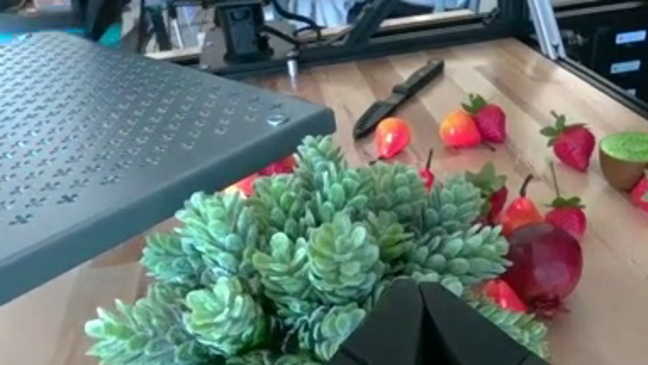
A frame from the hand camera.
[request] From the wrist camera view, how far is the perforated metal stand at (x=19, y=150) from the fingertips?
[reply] 220 mm
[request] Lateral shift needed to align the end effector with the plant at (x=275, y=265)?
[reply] Left: 38 mm
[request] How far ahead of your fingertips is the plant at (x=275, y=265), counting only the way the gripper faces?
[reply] 55 mm
